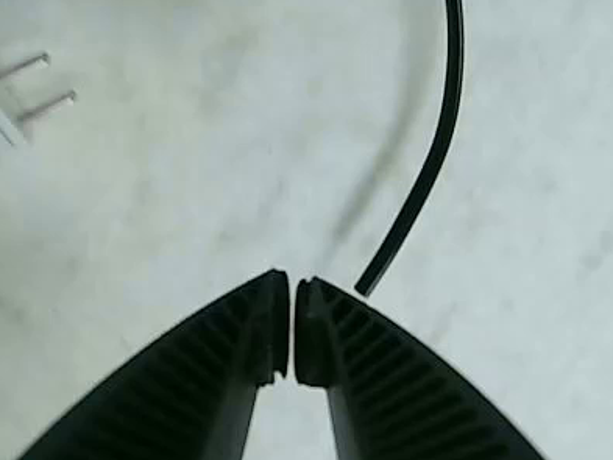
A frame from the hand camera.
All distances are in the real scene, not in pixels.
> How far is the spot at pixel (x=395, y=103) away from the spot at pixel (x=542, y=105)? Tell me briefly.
Just about 0.044 meters.
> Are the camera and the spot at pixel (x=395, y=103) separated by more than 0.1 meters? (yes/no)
yes
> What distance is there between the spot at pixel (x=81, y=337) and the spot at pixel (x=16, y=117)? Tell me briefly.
About 0.070 meters apart.
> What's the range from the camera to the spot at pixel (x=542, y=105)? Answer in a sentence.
It's about 0.207 meters away.
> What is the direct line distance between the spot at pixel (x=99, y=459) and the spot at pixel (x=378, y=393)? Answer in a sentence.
It comes to 0.038 meters.
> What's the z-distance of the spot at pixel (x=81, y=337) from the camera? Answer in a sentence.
It's about 0.222 meters away.
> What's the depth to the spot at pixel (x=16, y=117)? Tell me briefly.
Around 0.201 meters.
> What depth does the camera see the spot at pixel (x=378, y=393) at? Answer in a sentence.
I'd estimate 0.102 meters.
